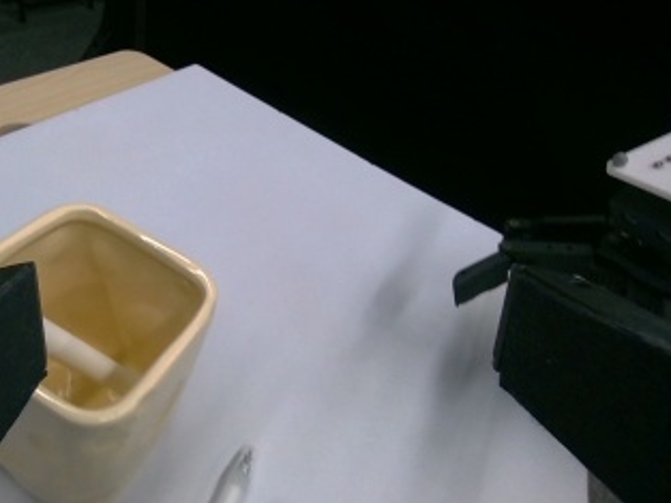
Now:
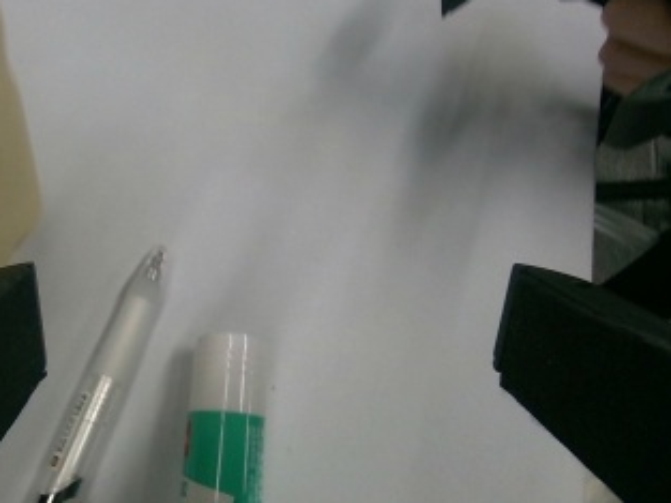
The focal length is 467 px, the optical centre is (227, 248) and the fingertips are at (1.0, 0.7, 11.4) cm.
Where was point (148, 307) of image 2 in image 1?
[241, 494]
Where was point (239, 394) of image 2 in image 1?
out of view
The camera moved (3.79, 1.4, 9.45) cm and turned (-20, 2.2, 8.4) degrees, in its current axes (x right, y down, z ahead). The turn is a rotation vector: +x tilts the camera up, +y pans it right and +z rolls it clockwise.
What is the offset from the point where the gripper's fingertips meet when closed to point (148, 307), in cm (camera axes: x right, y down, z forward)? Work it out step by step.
In image 1: (241, 494)
Lens distortion: small
Corrected for the turn = (241, 494) rotated by (20, -2.2, -8.4) degrees = (243, 309)
Shift in x = 243 - 148 = 95 px
Pixels from centre = 243 - 227 = 16 px
Depth = (focal length * move right - pixels from centre * move ahead) / shift = (467 * 3.79 - 16 * 9.45) / 95 = (1769.93 - 151.2) / 95 = 1618.73 / 95 = 17.0 cm
Right of the camera = (x - centre x) * depth / focal length = (148 - 227) * 17.0 / 467 = -2.9 cm
Down from the camera = (y - centre y) * depth / focal length = (307 - 248) * 17.0 / 467 = 2.1 cm
From the fingertips = (right, down, depth) - fingertips = (-2.9, 2.1, 17.0) - (1.0, 0.7, 11.4) = (-3.9, 1.4, 5.6) cm
Between the fingers? no
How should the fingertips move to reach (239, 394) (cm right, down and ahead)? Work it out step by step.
In image 1: out of view, so can't triangulate
Estimated depth ≈ 14.7 cm
Right of the camera = (x - centre x) * depth / focal length = (239 - 227) * 14.7 / 467 = 0.4 cm
Down from the camera = (y - centre y) * depth / focal length = (394 - 248) * 14.7 / 467 = 4.6 cm
From the fingertips = (right, down, depth) - fingertips = (0.4, 4.6, 14.7) - (1.0, 0.7, 11.4) = (-0.6, 3.9, 3.3) cm
Between the fingers? no
